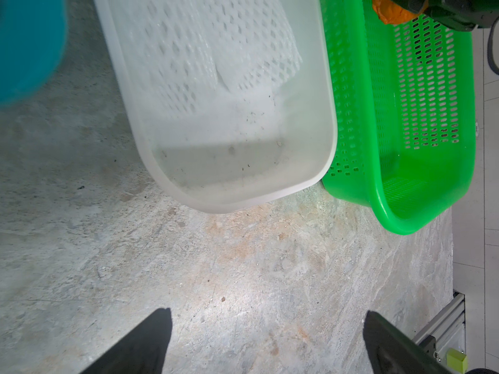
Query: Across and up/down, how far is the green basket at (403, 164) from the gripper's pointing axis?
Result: right by 0.232 m and down by 0.030 m
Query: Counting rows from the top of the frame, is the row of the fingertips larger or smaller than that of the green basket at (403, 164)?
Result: larger
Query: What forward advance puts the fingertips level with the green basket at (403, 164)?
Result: 0.287 m
